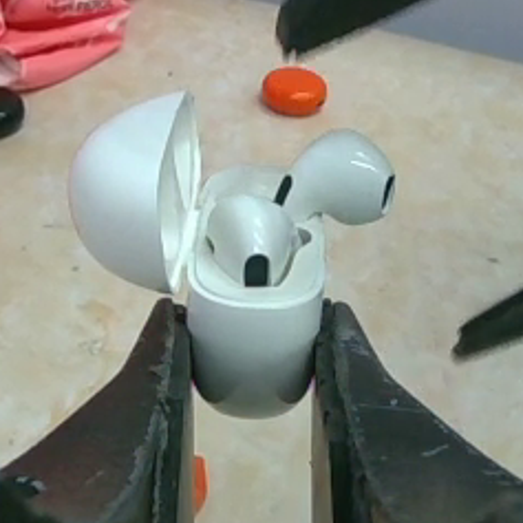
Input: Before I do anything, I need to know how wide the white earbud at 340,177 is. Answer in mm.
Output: 17
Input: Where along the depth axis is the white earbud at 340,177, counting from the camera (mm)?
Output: 137
